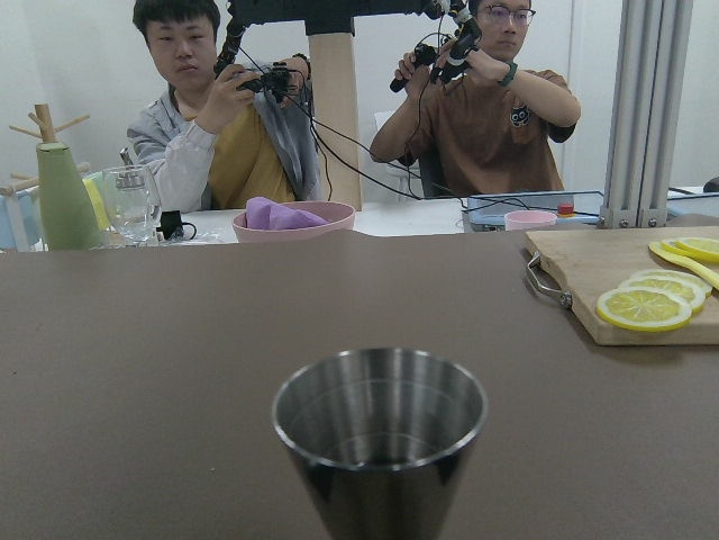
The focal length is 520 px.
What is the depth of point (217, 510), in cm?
24.1
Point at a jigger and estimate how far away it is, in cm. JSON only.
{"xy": [378, 426], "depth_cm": 14.0}
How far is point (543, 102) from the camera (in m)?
1.42
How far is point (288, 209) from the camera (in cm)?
82.4
